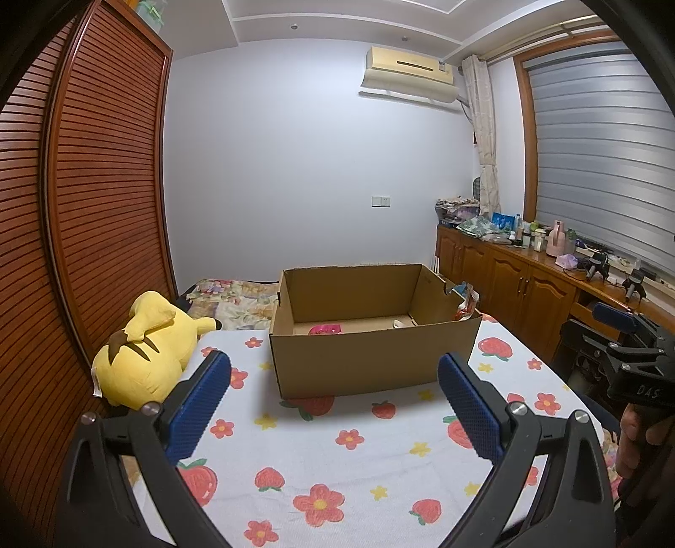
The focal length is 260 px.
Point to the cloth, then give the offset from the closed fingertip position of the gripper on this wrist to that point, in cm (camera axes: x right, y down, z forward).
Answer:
(338, 464), offset (0.3, 18.6, 12.3)

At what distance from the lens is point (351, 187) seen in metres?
2.072

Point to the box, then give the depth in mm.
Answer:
[371, 358], 336 mm

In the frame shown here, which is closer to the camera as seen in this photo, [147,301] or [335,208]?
[147,301]

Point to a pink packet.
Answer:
(325, 329)

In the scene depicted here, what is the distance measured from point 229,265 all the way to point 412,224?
1.681 m

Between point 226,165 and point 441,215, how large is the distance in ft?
6.350

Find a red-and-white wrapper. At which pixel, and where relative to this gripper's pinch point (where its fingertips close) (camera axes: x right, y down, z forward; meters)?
(466, 304), offset (0.204, 0.003, 0.237)

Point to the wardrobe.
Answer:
(85, 211)

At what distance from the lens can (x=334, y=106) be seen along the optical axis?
70.83 inches

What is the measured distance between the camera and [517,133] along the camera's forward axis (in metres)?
1.458

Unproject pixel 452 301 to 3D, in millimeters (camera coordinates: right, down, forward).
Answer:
(205, 37, 423)

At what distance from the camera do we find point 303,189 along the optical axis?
6.630 ft

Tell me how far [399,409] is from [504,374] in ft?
0.709

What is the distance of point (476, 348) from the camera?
1.486 ft

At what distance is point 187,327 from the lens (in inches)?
26.95

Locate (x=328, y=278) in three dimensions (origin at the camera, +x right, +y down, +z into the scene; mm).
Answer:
(-16, -2, 534)

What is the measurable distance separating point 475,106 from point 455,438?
2420 millimetres

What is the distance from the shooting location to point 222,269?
7.036 ft

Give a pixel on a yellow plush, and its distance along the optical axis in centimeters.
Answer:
[144,350], 50.1 centimeters

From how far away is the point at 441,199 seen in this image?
2.212 meters

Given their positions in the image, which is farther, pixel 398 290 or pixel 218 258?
pixel 218 258

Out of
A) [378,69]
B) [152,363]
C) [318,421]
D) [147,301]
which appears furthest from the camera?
[378,69]
